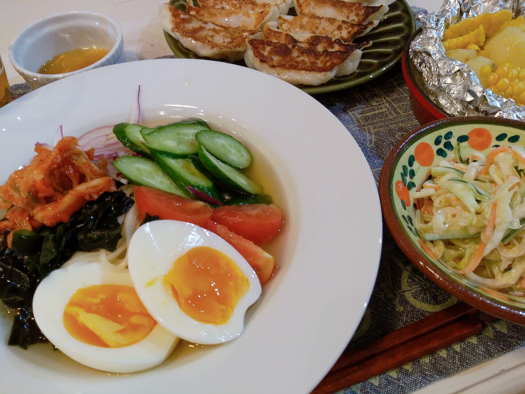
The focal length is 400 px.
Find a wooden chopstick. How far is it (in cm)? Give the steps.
Position in the image: (403, 334)
Edges: (328, 372), (472, 306)
Size in pixels = sqrt((472 - 328)^2 + (372 - 306)^2) = 158 px
Actual size: about 6.4 cm
Depth = focal length * actual size / size in pixels = 400 * 6.4 / 158 = 16.2 cm
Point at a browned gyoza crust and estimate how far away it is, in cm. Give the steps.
Position in the image: (295, 56)
Edges: (251, 49), (341, 62)
Size in pixels = sqrt((341 - 251)^2 + (62 - 49)^2) = 91 px
Actual size: about 5.8 cm
Depth = focal length * actual size / size in pixels = 400 * 5.8 / 91 = 25.5 cm
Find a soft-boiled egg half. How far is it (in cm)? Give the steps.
Position in the image: (100, 319)
Edges: (40, 283), (164, 359)
Size in pixels = sqrt((164 - 40)^2 + (359 - 283)^2) = 145 px
Actual size: about 6.0 cm
Depth = focal length * actual size / size in pixels = 400 * 6.0 / 145 = 16.6 cm
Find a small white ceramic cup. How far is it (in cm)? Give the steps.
Position in the image: (62, 41)
Edges: (9, 57), (120, 30)
Size in pixels = sqrt((120 - 9)^2 + (57 - 30)^2) = 114 px
Actual size: about 7.4 cm
Depth = focal length * actual size / size in pixels = 400 * 7.4 / 114 = 26.0 cm
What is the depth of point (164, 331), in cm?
16.3
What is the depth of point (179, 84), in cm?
23.0
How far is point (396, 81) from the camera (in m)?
0.27
